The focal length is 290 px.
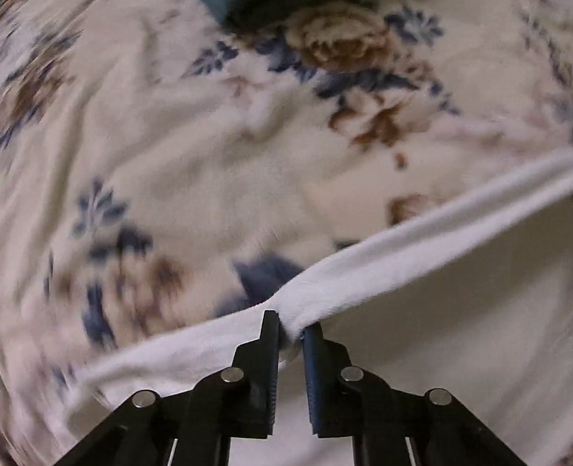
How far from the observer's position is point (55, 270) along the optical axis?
231 mm

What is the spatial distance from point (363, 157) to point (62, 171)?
309mm

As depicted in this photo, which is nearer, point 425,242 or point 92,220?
point 425,242

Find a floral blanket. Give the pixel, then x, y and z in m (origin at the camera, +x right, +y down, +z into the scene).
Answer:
(192, 149), at (-0.083, -0.074, 0.236)

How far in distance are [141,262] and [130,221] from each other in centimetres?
3.9

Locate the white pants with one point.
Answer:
(449,323)

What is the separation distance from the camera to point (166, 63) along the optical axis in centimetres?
24.1

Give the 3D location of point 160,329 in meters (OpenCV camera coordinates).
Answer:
(-0.113, 0.086, 0.229)

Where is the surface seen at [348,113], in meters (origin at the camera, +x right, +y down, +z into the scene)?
(0.055, -0.107, 0.237)

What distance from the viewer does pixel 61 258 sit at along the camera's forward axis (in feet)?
0.76

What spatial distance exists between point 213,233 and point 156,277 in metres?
0.07

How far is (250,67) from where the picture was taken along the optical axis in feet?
0.79

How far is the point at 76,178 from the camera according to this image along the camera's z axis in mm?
236

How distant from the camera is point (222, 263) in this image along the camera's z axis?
233mm

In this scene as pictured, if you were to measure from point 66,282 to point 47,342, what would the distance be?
89 mm

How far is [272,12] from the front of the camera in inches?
9.76

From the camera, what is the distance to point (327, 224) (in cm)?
23.4
